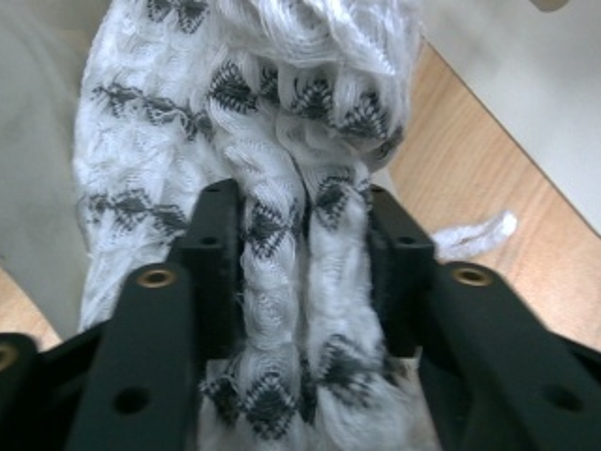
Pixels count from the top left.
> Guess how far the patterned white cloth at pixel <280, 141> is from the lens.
Roughly 9.6 cm
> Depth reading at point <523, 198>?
Roughly 12.4 cm
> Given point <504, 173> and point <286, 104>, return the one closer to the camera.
Point <286, 104>
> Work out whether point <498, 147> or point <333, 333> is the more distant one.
Point <498, 147>
